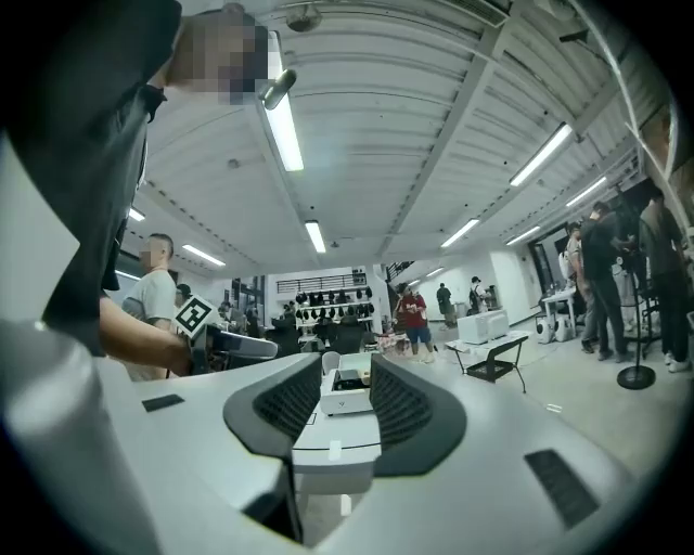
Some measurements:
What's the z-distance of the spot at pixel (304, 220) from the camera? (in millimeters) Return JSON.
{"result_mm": 2846}

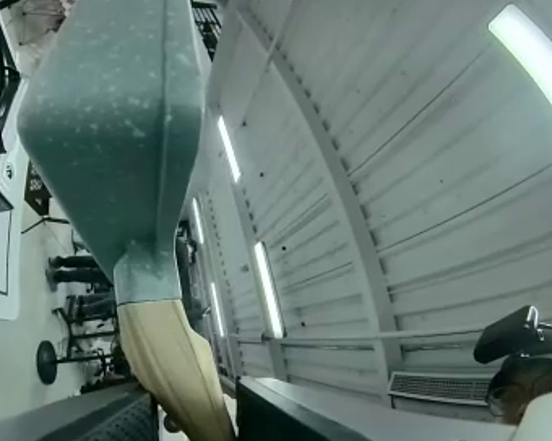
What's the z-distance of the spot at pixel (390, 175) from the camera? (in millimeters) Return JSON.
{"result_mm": 1994}

